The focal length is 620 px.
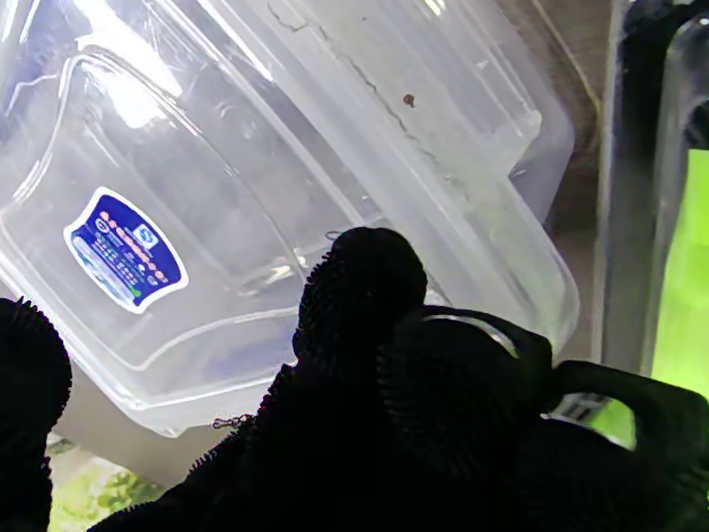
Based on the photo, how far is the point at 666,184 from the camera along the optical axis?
11.5 cm

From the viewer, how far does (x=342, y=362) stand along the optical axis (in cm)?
11.3

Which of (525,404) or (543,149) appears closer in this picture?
(525,404)

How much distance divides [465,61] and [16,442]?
0.412 feet

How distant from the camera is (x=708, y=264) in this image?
113mm

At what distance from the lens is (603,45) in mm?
149

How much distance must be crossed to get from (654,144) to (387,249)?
0.05 metres

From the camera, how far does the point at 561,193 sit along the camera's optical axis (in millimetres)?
180

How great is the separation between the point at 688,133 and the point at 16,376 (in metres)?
0.11

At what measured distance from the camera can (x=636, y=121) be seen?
0.12m

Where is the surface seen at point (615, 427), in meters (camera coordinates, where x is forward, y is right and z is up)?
(0.100, 0.036, -0.023)

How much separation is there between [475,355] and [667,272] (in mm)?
42

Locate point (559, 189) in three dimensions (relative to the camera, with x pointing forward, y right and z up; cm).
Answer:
(17.9, 5.2, 2.1)

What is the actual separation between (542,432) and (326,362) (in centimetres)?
3.6

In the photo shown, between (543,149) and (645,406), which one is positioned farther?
(543,149)

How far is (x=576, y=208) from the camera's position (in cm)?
18.1

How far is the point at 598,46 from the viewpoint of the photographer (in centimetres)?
15.0

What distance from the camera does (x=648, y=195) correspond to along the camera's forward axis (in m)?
0.12

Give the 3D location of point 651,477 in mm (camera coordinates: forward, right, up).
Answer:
(91, 37, -27)

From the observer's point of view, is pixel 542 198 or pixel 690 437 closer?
pixel 690 437
